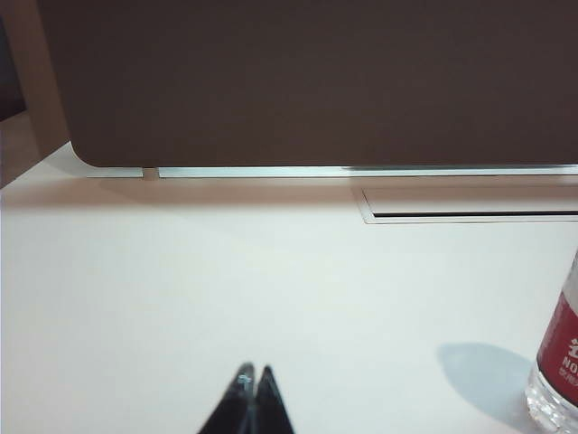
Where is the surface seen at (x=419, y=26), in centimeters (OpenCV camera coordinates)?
(15.6, -24.4, 52.5)

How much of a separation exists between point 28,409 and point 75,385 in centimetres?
3.0

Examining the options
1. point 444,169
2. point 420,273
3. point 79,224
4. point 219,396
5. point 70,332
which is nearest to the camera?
point 219,396

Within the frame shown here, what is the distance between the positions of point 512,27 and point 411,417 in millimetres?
500

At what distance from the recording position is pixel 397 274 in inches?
16.26

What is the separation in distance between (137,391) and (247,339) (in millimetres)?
87

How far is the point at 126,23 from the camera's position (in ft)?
1.673

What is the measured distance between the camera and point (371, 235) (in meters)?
0.484

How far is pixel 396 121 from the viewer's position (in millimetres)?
594

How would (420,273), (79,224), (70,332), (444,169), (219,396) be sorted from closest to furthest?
(219,396)
(70,332)
(420,273)
(79,224)
(444,169)

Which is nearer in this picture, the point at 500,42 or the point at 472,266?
the point at 472,266

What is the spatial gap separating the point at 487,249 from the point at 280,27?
0.365m

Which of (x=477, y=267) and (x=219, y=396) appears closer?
(x=219, y=396)

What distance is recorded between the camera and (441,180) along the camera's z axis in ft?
2.084

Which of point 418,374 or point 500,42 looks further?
point 500,42

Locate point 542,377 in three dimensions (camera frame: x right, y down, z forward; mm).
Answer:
(152, 99, 255)

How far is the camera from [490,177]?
648 millimetres

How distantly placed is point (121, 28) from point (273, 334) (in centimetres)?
42.4

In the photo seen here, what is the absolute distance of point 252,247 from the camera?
459 millimetres

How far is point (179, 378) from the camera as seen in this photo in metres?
0.297

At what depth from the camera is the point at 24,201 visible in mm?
559

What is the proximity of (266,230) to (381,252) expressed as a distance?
138mm

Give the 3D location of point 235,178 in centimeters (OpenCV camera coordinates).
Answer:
(-9.6, -6.2, 63.9)
